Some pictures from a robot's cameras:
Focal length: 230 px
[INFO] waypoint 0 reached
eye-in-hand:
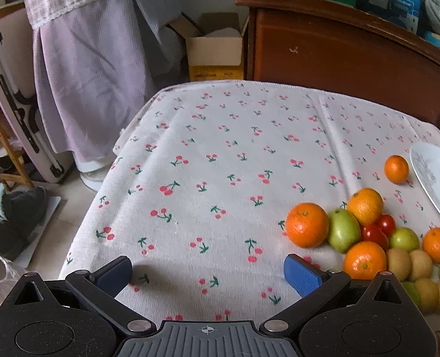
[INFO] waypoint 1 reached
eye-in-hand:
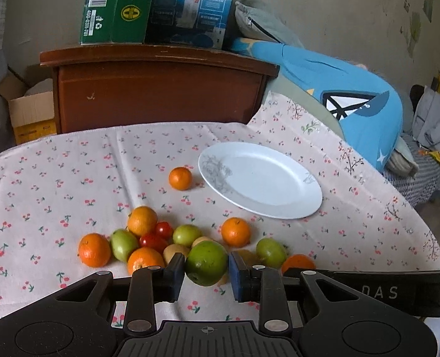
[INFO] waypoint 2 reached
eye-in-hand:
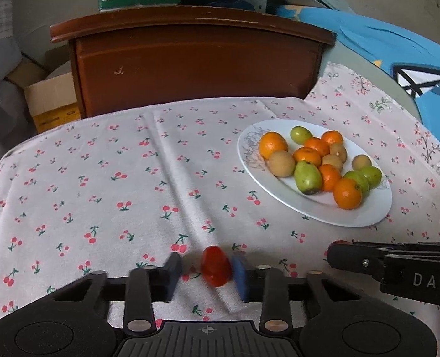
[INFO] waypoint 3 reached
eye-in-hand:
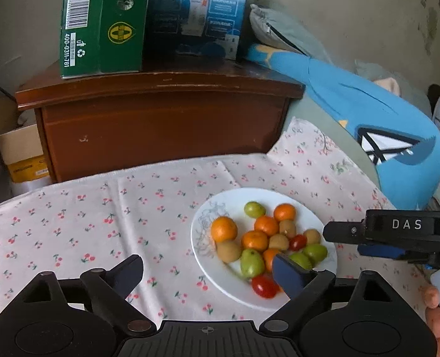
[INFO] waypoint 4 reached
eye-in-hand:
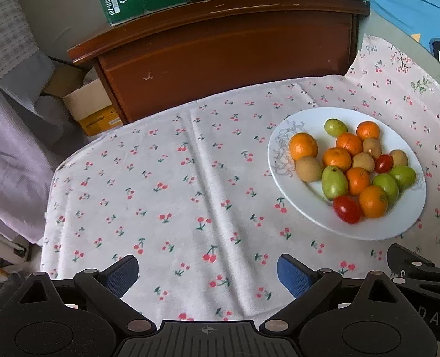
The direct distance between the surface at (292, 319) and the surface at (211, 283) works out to 14.1 centimetres.
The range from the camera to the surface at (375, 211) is 17.9 centimetres.
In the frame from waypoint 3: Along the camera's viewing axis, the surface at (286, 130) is 46.8 centimetres out.
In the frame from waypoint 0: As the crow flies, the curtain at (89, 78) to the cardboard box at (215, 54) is 27.4 centimetres.
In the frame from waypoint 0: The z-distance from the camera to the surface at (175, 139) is 24.9 centimetres.
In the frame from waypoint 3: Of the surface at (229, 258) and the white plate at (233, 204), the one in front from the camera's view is the surface at (229, 258).
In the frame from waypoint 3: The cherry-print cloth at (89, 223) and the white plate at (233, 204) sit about 20.5 centimetres from each other.
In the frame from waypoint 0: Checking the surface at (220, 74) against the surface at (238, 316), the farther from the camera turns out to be the surface at (220, 74).
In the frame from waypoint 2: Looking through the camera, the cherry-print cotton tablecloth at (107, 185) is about 21.6 centimetres away.
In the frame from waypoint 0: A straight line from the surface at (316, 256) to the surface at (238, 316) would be 7.1 centimetres long.
